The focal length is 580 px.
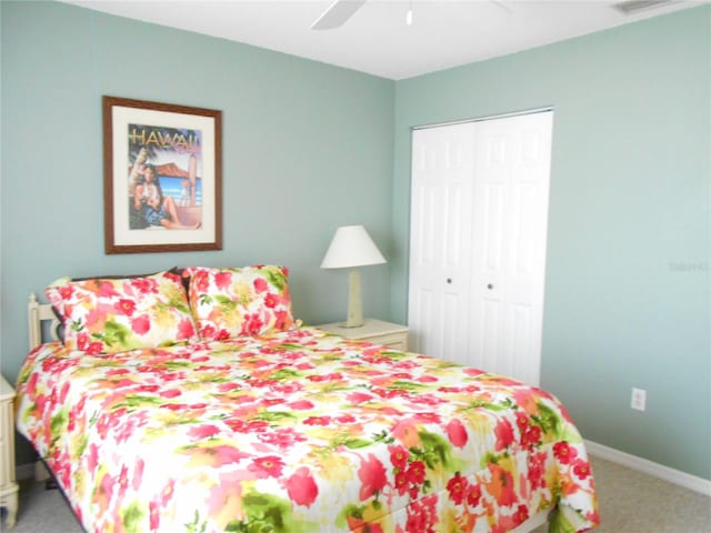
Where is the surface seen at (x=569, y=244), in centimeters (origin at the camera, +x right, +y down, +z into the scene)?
(125, -13, 337)

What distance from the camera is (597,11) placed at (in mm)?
2887

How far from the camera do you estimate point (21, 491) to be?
2719mm

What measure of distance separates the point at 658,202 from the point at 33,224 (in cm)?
317

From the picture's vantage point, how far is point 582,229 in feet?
10.8

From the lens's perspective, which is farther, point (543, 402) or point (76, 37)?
point (76, 37)

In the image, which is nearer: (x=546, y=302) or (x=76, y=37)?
(x=76, y=37)

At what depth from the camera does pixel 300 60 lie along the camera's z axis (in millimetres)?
3785

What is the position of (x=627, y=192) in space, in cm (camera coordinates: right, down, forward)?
(147, -40, 311)

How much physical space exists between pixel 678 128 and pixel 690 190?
0.32m

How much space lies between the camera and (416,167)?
4285mm

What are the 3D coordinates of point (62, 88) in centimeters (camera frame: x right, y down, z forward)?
(-147, -89, 289)

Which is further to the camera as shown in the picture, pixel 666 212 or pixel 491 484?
pixel 666 212

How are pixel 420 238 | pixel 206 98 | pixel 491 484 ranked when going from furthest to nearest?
pixel 420 238 > pixel 206 98 > pixel 491 484

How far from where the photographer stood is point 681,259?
9.56 ft

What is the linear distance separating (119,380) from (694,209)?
278cm

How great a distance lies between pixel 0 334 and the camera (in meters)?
2.79

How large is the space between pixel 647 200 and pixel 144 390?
8.56 ft

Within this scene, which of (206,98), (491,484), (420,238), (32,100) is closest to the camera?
(491,484)

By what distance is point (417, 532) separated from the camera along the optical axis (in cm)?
172

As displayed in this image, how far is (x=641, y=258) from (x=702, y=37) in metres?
1.12

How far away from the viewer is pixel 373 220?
4.35 meters

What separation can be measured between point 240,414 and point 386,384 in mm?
614
